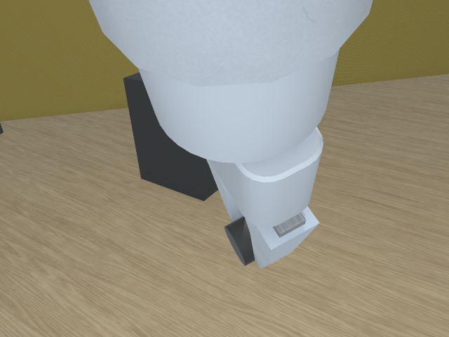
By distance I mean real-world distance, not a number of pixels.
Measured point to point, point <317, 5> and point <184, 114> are 5.4 cm apart.
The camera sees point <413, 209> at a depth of 194.6 cm.
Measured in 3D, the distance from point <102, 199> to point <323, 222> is 118.0 cm.
